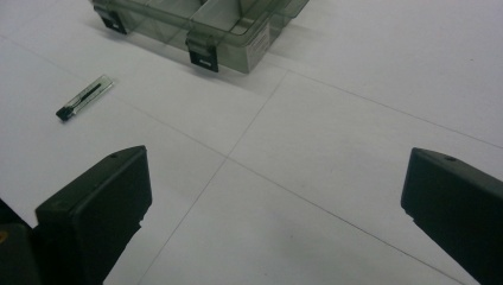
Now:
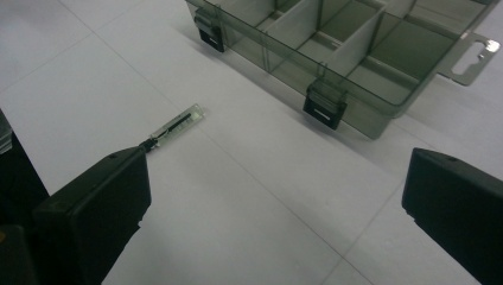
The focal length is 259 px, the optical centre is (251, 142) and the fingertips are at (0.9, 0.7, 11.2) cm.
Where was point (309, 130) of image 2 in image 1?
[198, 77]
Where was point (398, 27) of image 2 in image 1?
out of view
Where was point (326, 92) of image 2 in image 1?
[197, 39]
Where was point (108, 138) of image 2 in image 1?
[28, 117]
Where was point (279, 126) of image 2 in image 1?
[175, 80]
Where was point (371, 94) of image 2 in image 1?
[225, 32]
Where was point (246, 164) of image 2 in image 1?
[150, 112]
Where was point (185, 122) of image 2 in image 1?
[96, 91]
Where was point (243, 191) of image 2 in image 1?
[150, 131]
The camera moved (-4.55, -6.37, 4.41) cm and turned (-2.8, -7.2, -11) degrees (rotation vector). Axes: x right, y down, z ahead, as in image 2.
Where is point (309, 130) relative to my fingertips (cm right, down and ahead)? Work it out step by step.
Same point in image 1: (198, 77)
Lens distortion: small
Without the rotation = (198, 77) rotated by (2.8, 7.2, 11) degrees = (245, 59)
Disparity in y = 59 - 130 = -71 px
Pixels from centre = 59 - 142 = -83 px
Depth = (focal length · move down - pixels from centre · move ahead) / disparity = (259 · (-6.37) - (-83) · 4.41) / (-71) = (-1649.83 - (-366.03)) / (-71) = -1283.8 / (-71) = 18.1 cm
Right of the camera = (x - centre x) · depth / focal length = (309 - 251) · 18.1 / 259 = 4.1 cm
Down from the camera = (y - centre y) · depth / focal length = (130 - 142) · 18.1 / 259 = -0.8 cm
From the fingertips = (right, down, depth) - fingertips = (4.1, -0.8, 18.1) - (0.9, 0.7, 11.2) = (3.2, -1.5, 6.9) cm
Between the fingers? no
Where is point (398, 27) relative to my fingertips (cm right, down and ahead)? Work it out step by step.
Same point in image 1: out of view, so can't triangulate
Estimated depth ≈ 17.2 cm
Right of the camera ≈ 9.9 cm
Down from the camera ≈ -7.7 cm
From the fingertips = (right, down, depth) - fingertips = (9.9, -7.7, 17.2) - (0.9, 0.7, 11.2) = (9.0, -8.4, 6.0) cm
Between the fingers? no
